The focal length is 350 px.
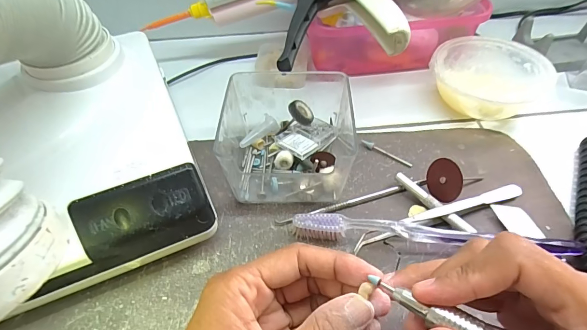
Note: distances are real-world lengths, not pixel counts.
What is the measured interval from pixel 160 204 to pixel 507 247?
0.179 meters

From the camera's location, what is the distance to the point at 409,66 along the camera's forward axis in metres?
0.380

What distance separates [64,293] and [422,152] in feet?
0.938

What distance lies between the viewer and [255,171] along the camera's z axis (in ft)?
0.952

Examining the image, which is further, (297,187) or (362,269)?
(297,187)

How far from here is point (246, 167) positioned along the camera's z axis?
0.958ft

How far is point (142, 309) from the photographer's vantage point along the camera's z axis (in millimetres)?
227

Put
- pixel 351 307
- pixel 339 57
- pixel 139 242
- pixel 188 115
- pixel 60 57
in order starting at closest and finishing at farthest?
pixel 351 307
pixel 139 242
pixel 60 57
pixel 188 115
pixel 339 57

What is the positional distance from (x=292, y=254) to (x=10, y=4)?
0.179 m

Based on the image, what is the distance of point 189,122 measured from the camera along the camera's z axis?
0.343 m

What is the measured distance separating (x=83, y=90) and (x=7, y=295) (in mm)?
171

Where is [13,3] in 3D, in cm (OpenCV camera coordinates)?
(-13.0, -7.5, 16.4)

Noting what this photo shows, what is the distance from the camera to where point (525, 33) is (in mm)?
385

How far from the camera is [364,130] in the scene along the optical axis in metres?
0.333

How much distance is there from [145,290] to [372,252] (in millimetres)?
158

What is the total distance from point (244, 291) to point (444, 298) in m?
0.092

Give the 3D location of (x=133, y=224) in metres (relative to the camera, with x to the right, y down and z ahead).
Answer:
(-0.094, 0.035, 0.207)

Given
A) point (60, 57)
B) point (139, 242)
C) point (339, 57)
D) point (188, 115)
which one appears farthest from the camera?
point (339, 57)

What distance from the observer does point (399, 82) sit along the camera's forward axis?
37.0cm

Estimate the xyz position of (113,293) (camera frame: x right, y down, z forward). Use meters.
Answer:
(-0.120, 0.086, 0.235)

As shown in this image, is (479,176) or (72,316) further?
(479,176)

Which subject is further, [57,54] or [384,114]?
[384,114]

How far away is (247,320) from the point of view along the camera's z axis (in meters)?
0.168
